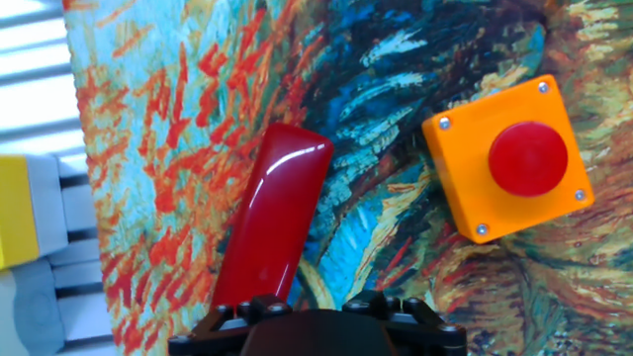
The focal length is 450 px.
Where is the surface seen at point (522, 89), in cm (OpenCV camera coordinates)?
(11.5, -5.4, 25.4)

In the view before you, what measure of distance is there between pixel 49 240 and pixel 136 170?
0.245 feet

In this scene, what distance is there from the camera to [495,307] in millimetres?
323

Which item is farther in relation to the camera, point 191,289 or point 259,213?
point 191,289

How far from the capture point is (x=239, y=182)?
327 millimetres

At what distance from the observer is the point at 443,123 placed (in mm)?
257

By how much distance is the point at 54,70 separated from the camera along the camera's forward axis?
1.072 feet

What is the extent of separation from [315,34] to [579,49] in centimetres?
18.5

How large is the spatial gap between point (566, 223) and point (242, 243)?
0.23 metres

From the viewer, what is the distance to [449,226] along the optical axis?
0.32 m

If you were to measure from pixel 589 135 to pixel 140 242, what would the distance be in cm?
33.2

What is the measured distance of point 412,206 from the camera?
32.3 cm

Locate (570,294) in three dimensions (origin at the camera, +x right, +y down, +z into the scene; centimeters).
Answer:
(17.9, 7.8, 32.1)

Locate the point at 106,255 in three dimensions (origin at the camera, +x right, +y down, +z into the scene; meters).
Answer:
(-0.159, 0.053, 0.332)

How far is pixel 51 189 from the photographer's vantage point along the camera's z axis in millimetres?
321

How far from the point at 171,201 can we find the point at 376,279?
161 millimetres

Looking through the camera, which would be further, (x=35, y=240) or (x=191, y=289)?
(x=191, y=289)

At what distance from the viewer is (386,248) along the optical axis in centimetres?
32.5

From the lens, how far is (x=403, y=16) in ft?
1.04

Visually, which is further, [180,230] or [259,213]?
[180,230]

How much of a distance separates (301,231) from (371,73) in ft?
0.40
